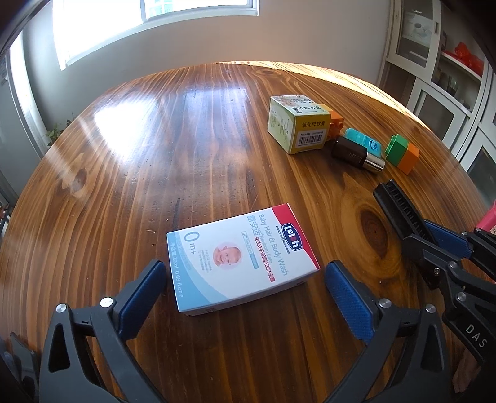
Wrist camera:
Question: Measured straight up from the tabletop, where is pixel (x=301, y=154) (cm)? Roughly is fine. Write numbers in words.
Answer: Zero centimetres.

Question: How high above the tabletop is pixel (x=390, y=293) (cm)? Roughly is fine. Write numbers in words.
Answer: Zero centimetres.

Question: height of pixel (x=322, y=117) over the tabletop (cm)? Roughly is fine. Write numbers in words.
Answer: Four centimetres.

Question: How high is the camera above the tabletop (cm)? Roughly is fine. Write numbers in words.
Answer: Twelve centimetres.

